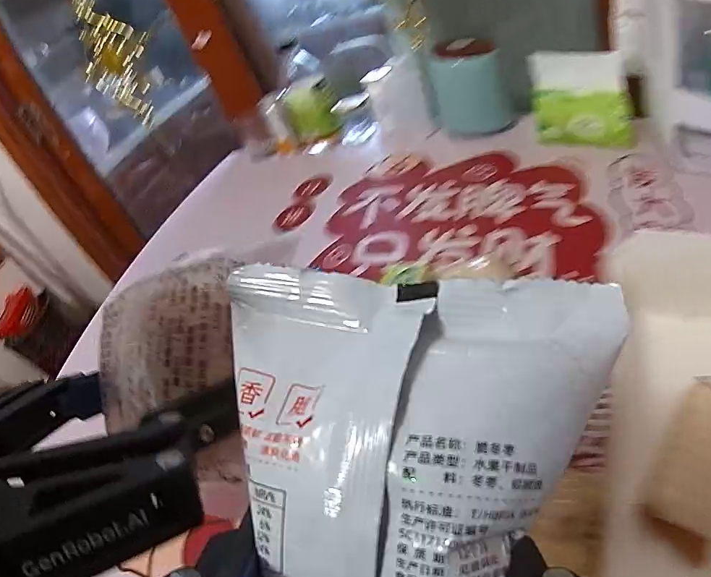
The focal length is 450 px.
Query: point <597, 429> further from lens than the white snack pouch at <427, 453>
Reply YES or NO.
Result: YES
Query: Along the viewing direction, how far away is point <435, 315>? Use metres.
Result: about 0.089 metres
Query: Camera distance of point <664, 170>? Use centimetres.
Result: about 44.5 centimetres
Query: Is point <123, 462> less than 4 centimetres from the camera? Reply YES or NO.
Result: NO
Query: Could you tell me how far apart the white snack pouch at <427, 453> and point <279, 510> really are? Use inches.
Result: about 1.3 inches
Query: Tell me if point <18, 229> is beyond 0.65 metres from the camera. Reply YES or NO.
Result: YES
